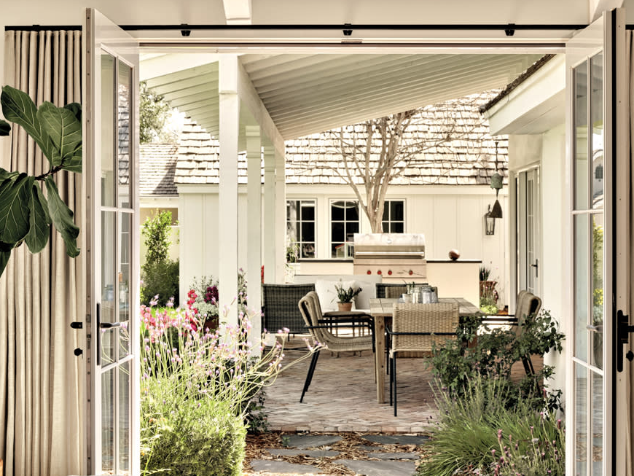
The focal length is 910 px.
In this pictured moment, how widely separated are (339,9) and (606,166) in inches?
59.4

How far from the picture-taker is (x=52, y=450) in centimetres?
424

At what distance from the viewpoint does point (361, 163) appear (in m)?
16.5

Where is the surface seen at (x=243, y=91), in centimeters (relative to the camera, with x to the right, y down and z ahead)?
(-59, -116, 725)

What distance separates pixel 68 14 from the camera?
14.5ft

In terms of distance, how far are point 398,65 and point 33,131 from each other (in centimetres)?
481

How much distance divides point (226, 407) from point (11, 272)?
1517 mm

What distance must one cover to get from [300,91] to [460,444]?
4.43m

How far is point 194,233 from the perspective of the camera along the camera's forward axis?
12.9 metres

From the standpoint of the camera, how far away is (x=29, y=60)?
4308 millimetres

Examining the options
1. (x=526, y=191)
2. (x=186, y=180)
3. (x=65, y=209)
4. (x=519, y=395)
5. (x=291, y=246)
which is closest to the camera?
(x=65, y=209)

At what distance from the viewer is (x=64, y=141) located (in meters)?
3.73

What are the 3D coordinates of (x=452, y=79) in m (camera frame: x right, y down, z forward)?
(1.35, -1.58, 9.23)

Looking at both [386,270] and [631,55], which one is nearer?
[631,55]

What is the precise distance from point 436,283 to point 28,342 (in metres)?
10.9

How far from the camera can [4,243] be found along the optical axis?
3484mm

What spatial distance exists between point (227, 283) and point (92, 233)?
11.1 ft

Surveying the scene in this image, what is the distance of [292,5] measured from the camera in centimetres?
441

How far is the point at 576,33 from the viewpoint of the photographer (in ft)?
14.2

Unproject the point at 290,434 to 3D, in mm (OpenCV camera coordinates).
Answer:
(-203, 1492, 6902)

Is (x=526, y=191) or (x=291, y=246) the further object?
(x=291, y=246)

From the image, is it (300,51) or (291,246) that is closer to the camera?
(300,51)

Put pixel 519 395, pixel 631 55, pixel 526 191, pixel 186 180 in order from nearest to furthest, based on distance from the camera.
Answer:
pixel 631 55, pixel 519 395, pixel 526 191, pixel 186 180
